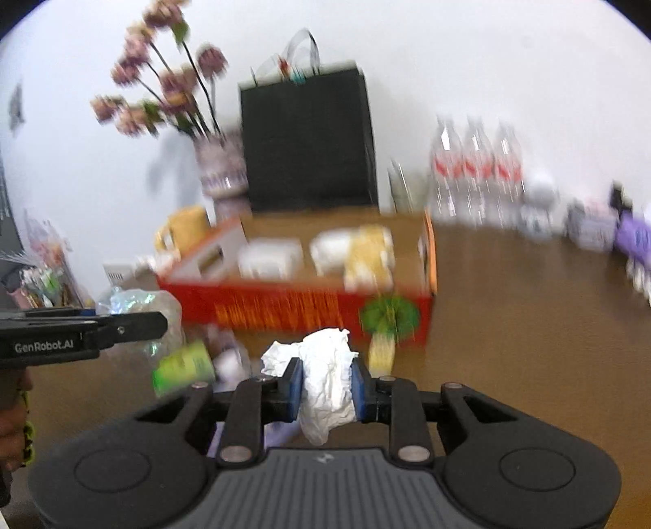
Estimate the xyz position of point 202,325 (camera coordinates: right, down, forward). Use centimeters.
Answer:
(-16.3, 4.3, 36.7)

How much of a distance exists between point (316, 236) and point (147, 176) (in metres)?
0.70

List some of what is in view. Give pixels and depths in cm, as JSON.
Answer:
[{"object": "crumpled white tissue", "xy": [328, 379], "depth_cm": 12.9}, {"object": "green cup", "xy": [183, 366], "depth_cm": 27.1}]

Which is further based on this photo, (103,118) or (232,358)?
(103,118)

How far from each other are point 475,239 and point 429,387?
1.217 ft

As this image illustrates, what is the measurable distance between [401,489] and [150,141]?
102.7 cm

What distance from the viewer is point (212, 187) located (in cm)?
61.4

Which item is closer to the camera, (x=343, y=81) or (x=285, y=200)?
(x=343, y=81)

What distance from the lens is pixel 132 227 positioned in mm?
950

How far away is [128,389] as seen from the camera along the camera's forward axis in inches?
11.11

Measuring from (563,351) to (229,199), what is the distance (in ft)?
2.23

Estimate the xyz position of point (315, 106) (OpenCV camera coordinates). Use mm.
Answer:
(-22, -340, 478)

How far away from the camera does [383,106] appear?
53.8cm

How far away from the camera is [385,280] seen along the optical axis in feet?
1.24

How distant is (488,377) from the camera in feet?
0.82

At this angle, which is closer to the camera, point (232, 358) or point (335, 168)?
point (232, 358)

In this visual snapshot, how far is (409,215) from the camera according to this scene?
0.45 m

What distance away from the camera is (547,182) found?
44.6 cm
